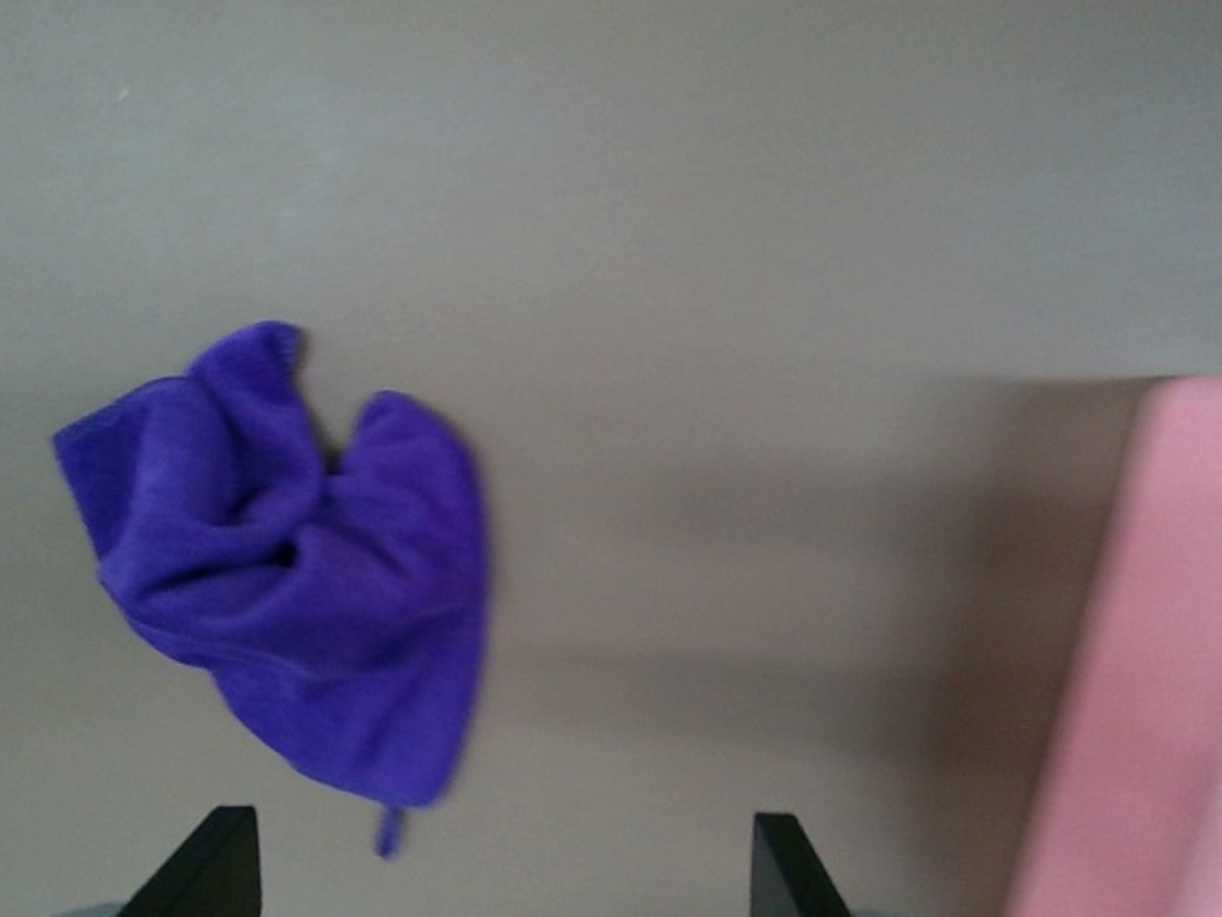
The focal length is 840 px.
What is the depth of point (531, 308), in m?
0.33
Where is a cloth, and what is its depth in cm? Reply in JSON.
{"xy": [295, 575], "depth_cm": 28.9}
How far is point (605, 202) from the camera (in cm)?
31.4
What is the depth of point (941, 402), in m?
0.33
